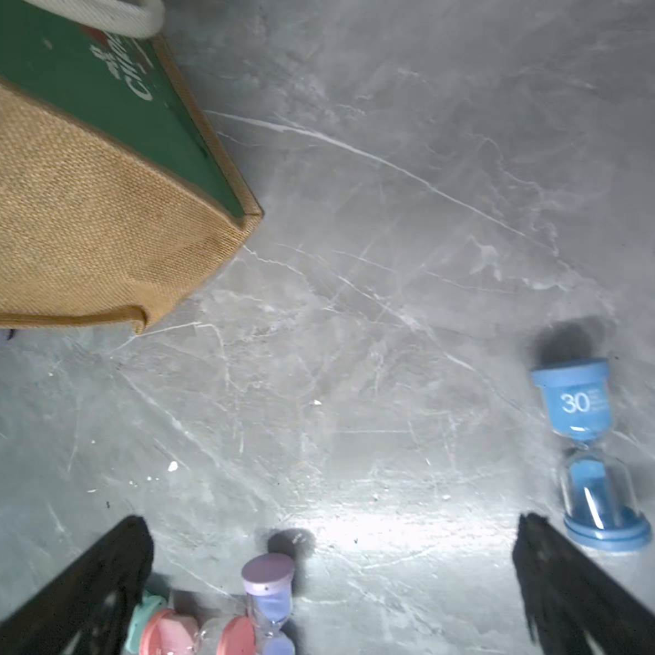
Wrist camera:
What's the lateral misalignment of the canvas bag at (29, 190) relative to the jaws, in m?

Best guess: 0.169 metres left.

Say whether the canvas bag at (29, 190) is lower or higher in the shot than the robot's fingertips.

The canvas bag at (29, 190) is higher in the shot.

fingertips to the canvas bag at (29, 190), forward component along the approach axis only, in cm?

15.9 centimetres or so.

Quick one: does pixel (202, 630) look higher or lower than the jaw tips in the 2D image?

Pixel (202, 630) is lower in the 2D image.

